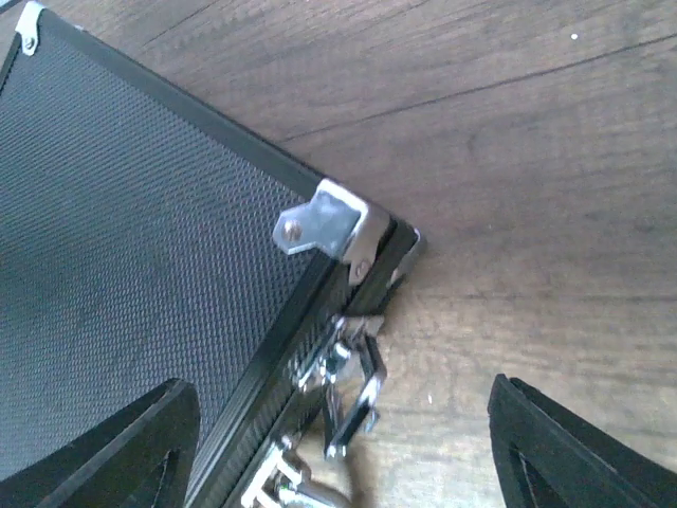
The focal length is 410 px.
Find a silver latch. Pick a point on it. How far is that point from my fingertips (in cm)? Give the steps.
Where the fingertips would meet: pixel (343, 403), depth ≈ 9.5 cm
Silver latch: pixel (336, 222), depth ≈ 10.4 cm
Forward = object depth − fingertip depth = 10.4 − 9.5 = 0.9 cm
Right of the fingertips ≈ -0.1 cm
Down from the fingertips ≈ -4.2 cm
Total distance = √(forward² + right² + down²) = √(0.9² + (-0.1)² + (-4.2)²) = 4.3 cm
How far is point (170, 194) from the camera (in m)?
0.132
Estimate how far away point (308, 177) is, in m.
0.109
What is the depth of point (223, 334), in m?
0.117
